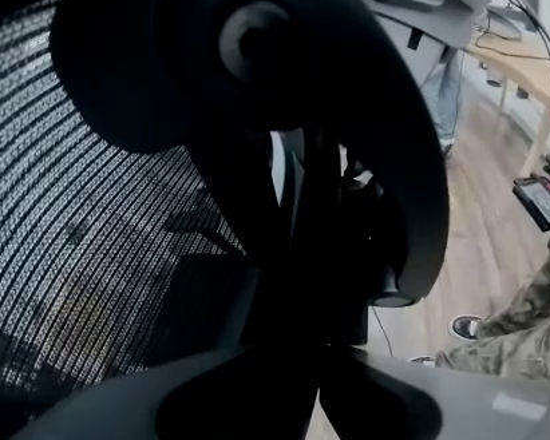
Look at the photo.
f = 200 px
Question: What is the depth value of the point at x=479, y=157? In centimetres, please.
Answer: around 92.7 cm

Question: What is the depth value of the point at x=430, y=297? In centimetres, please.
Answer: around 67.7 cm

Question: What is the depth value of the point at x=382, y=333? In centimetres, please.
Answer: around 69.6 cm

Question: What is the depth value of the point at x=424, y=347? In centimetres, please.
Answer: around 57.5 cm

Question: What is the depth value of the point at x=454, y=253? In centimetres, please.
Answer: around 72.5 cm

